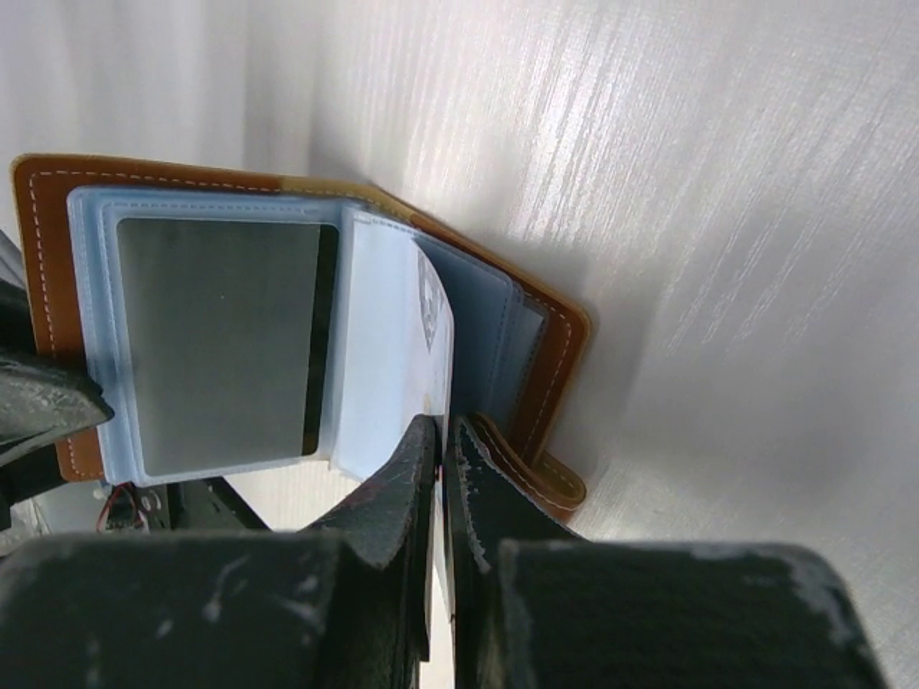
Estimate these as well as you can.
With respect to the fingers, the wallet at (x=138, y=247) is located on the left.
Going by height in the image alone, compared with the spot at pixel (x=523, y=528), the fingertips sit higher.
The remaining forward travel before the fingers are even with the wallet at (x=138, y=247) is 3 centimetres.
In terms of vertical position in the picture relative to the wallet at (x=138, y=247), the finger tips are further down.
